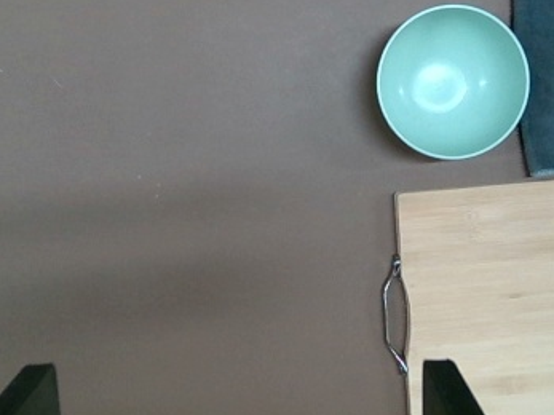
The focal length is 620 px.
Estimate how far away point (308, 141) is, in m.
0.584
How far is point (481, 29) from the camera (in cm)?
54.5
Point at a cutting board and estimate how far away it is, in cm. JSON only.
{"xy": [540, 304], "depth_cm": 58.2}
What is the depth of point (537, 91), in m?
0.583
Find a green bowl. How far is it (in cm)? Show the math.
Position in the image: (455, 80)
Edges: (453, 5), (453, 158)
Apparent size = 158 - 5 = 153 px
True size ~ 13.5 cm
Distance = focal length * true size / apparent size = 620 * 13.5 / 153 = 54.7 cm
